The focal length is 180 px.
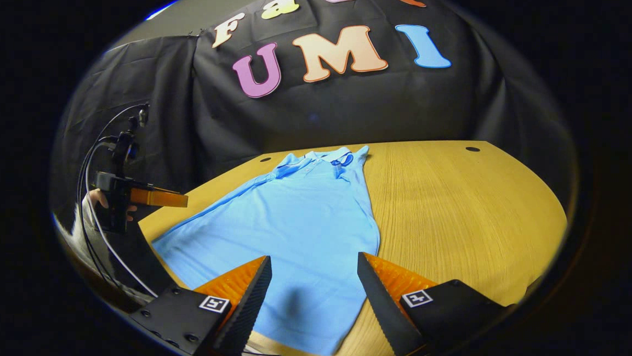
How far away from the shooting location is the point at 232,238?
0.25 m

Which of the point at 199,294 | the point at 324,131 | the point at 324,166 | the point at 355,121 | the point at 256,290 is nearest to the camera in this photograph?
the point at 199,294

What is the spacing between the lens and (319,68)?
0.61 m

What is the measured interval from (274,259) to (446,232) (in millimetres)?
231

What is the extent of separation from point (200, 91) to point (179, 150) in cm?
44.8

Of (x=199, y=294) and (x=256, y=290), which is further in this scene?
(x=256, y=290)

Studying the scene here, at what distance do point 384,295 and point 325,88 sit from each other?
770mm

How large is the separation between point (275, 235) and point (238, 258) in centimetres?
7.1

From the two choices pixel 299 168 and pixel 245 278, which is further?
pixel 299 168

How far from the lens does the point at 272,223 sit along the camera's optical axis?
0.28m

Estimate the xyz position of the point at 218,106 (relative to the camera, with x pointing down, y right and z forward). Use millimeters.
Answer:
(-478, -566, 829)

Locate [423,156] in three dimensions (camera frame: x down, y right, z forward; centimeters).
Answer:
(-7.3, 31.7, 44.3)

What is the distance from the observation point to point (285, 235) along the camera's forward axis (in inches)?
9.84

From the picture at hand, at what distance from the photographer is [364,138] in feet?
2.33

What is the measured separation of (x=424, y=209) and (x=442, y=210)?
0.03 metres

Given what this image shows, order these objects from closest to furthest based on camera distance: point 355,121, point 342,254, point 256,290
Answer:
point 256,290, point 342,254, point 355,121

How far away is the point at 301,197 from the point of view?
356 millimetres

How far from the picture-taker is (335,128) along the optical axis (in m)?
0.73

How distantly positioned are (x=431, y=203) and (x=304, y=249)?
213mm

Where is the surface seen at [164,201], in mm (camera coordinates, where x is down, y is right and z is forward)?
(51, -306, 252)

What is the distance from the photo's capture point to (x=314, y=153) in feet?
2.15

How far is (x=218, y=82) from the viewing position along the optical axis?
0.75 m

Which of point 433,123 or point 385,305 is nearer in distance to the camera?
point 385,305
